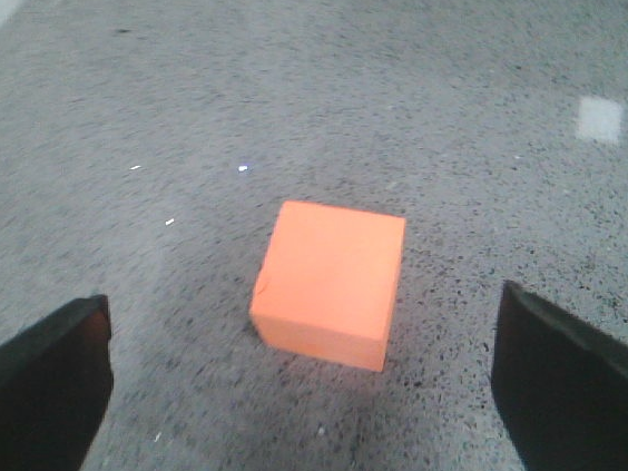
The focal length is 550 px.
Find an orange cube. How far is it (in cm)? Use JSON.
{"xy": [326, 283], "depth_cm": 24.6}
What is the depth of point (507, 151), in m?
0.332
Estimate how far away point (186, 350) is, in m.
0.292
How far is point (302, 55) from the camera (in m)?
0.386
